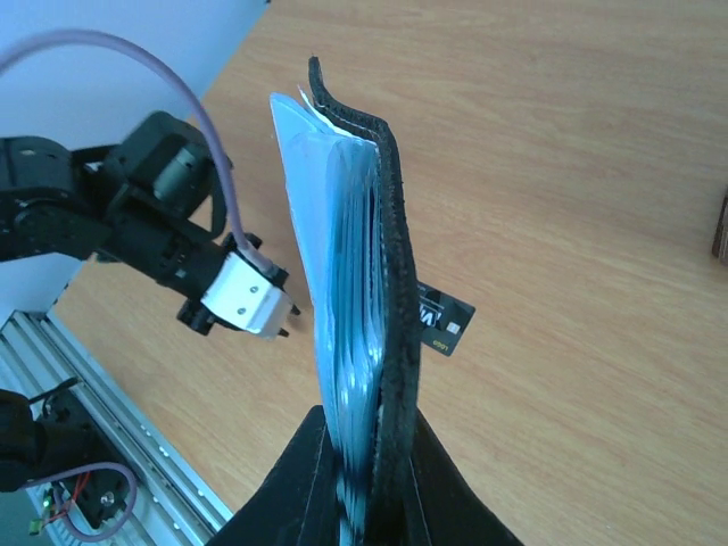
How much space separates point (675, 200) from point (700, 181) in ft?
0.086

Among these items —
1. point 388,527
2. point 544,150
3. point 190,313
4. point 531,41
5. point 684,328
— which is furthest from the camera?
point 531,41

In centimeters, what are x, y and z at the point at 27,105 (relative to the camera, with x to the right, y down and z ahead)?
(-47.1, -23.3, 62.6)

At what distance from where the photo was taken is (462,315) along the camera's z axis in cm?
42.9

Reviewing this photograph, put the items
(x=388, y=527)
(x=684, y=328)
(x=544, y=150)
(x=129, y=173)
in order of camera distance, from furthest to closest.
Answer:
1. (x=544, y=150)
2. (x=684, y=328)
3. (x=129, y=173)
4. (x=388, y=527)

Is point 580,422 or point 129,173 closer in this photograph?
point 129,173

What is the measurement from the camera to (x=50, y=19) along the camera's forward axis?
609mm

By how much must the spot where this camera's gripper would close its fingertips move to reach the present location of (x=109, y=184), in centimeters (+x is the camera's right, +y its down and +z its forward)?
(-19.1, -9.8, 24.2)

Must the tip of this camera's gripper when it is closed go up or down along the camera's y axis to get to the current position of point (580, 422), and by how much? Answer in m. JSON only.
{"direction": "down", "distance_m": 0.089}

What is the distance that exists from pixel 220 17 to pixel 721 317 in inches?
33.34

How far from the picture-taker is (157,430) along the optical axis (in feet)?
1.720

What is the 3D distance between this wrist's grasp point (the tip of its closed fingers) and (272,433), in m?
0.402

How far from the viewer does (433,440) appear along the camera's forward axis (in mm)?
74

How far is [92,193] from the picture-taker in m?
0.334

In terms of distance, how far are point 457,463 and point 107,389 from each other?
0.460 metres

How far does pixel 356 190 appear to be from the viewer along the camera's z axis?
8.9 centimetres

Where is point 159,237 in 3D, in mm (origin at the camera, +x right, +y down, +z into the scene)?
(-164, -27, 363)

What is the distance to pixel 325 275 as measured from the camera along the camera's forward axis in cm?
8.5

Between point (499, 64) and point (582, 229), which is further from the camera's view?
point (499, 64)

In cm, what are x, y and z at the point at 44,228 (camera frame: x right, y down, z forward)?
(-21.5, -2.8, 30.1)

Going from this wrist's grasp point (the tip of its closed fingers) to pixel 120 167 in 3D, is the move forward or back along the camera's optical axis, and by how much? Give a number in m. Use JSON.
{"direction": "forward", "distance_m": 0.241}

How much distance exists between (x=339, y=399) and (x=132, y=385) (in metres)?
0.582

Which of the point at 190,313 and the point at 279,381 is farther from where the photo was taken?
the point at 279,381

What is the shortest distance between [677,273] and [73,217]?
1.538ft

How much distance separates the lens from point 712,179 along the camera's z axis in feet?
1.262

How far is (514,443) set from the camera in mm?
371

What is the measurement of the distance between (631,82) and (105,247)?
51.6cm
